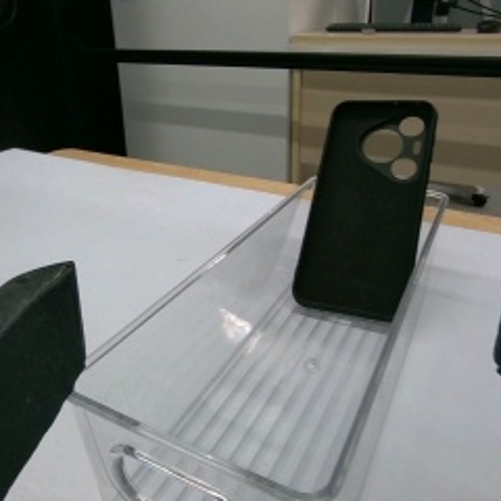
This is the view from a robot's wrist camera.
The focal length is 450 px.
[request] Ignore everything else; how wide is the black phone case?
[reply] 7.8 centimeters
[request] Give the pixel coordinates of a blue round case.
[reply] No blue round case in view, so I can't say.
